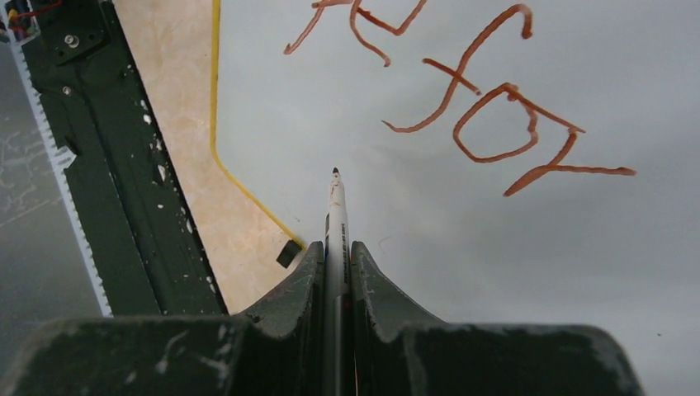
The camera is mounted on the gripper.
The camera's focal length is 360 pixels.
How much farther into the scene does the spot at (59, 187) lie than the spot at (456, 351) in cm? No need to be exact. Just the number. 36
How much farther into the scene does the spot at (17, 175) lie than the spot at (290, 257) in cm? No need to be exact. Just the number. 7
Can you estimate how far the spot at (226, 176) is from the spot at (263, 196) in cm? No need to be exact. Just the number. 7
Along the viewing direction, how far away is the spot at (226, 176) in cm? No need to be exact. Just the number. 36
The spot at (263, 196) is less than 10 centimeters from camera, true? no
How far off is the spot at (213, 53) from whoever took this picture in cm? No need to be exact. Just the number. 37
